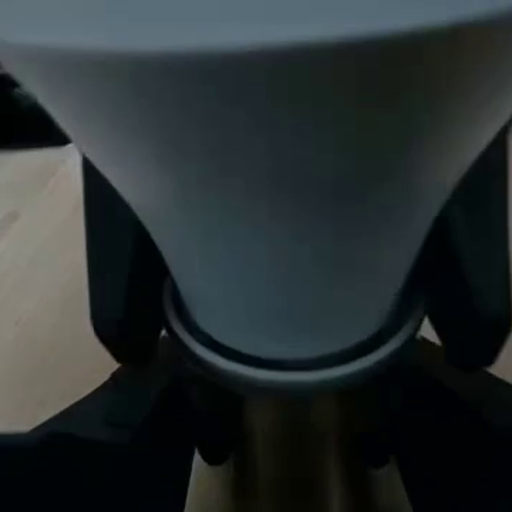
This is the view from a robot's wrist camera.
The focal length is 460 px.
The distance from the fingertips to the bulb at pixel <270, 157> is 7.2 centimeters.
